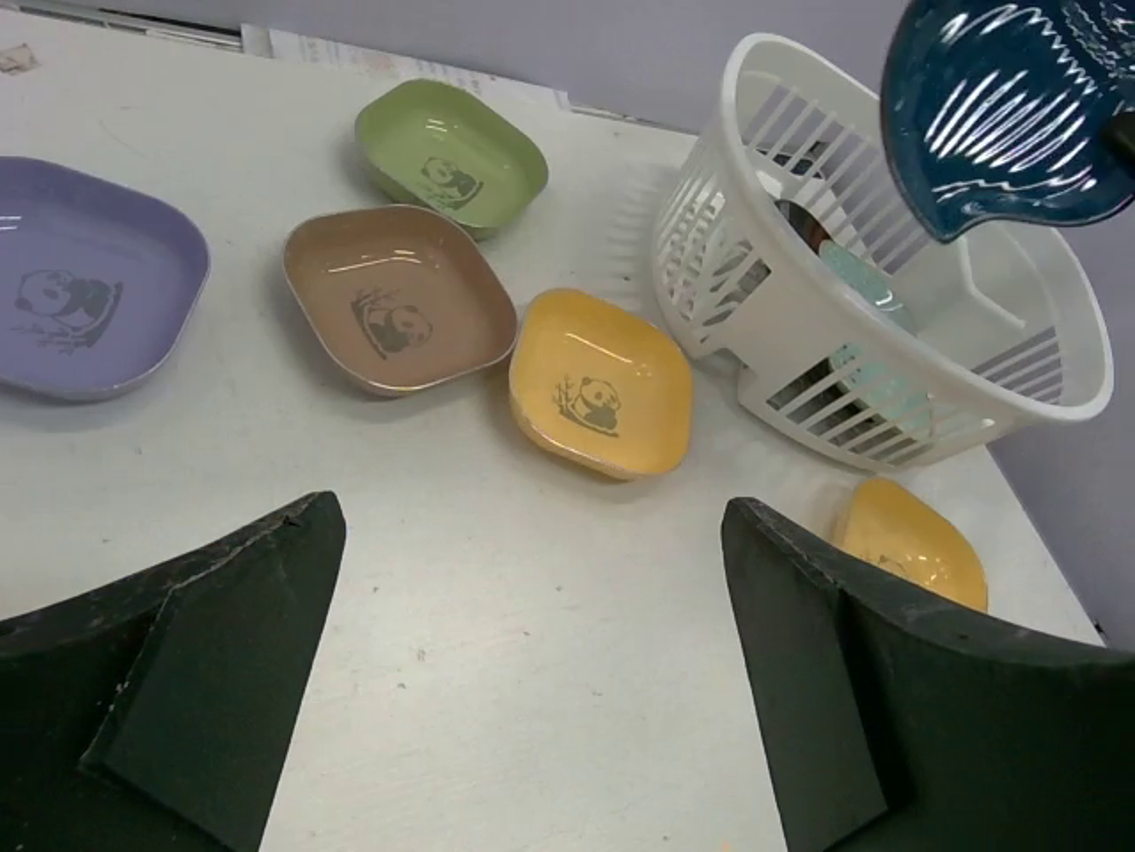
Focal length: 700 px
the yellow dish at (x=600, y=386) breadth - 14 cm.
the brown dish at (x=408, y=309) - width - 13 cm.
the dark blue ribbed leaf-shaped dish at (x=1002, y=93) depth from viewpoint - 38 cm.
